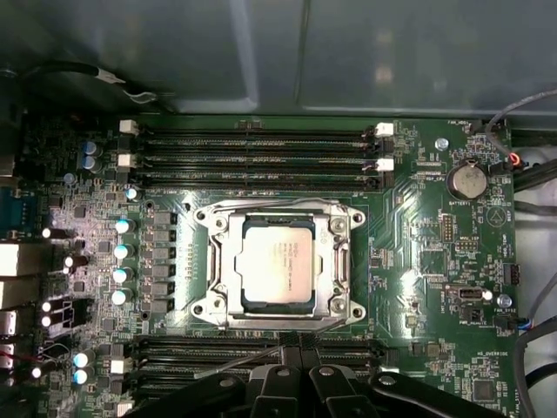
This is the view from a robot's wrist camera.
The camera sees the green board at (x=418, y=262) at a depth of 8 inches.
Seen from the camera, the socket at (x=211, y=262) lies at a depth of 8 inches.
The range from the camera to the spot at (x=56, y=185) is 8 inches.
